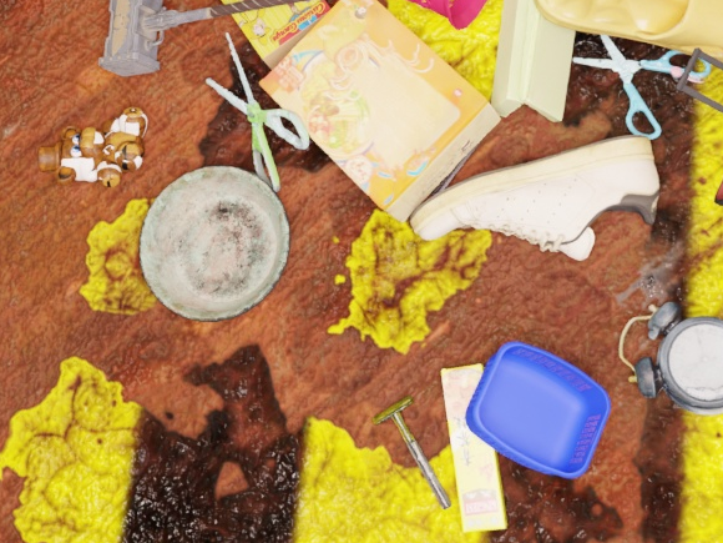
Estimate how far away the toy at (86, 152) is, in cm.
119.9
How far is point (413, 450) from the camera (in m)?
1.06
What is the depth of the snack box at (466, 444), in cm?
106.4
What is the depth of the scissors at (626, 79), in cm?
114.5
